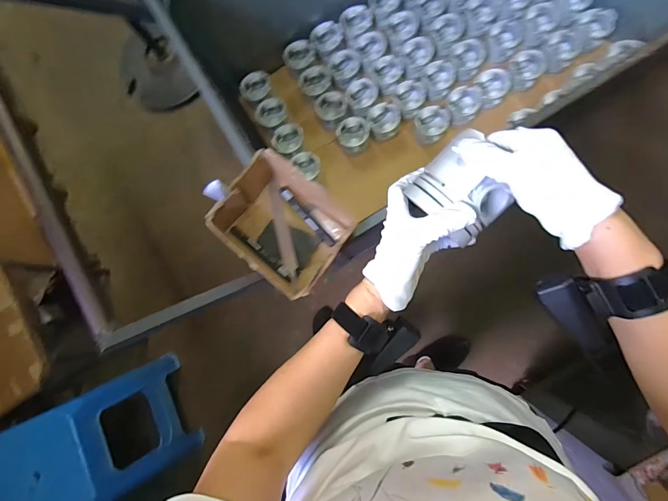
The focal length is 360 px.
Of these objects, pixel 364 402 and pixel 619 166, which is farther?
pixel 619 166

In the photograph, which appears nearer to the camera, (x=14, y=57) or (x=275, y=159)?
(x=275, y=159)

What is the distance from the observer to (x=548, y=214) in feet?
1.015

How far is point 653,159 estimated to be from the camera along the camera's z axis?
1.304 m

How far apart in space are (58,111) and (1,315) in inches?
41.74

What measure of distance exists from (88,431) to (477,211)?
3.426 ft

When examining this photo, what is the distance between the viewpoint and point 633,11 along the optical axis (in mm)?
987

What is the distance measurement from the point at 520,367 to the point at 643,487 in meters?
0.611

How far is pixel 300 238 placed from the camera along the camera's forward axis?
632 millimetres

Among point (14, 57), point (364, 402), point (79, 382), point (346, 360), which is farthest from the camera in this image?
point (14, 57)

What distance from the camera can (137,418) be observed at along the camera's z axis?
1254mm

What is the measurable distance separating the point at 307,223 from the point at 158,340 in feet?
3.158

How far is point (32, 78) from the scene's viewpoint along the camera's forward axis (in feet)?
4.932

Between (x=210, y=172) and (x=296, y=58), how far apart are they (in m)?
0.589

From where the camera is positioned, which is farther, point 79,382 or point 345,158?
point 79,382

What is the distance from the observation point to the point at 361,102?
1.083 metres

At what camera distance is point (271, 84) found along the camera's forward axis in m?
1.161

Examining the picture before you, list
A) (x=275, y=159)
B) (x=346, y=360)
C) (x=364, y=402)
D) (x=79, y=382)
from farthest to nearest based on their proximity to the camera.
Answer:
(x=79, y=382) → (x=275, y=159) → (x=364, y=402) → (x=346, y=360)

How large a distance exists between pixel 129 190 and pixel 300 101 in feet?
2.437

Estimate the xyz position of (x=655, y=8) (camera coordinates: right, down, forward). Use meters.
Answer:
(0.841, -0.632, 0.935)

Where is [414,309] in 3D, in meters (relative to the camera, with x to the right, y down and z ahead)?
(0.267, 0.195, 1.185)

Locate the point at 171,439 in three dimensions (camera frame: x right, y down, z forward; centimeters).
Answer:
(-50.6, 58.9, 111.4)

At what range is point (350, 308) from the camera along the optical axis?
1.222 ft
